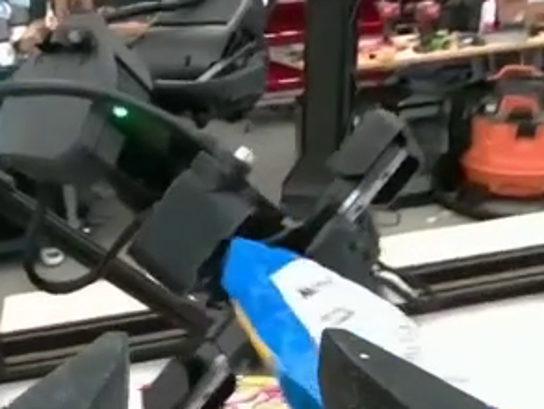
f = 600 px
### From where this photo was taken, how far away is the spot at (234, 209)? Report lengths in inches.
Looks like 9.5 inches.

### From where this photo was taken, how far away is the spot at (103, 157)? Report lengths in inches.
Looks like 10.4 inches.

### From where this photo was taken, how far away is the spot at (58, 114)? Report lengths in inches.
Looks like 10.2 inches.

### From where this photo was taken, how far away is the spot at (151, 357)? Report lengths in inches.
Looks like 22.4 inches.

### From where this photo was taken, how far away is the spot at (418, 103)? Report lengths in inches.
Looks like 122.3 inches.

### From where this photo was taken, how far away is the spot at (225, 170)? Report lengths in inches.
Looks like 9.6 inches.

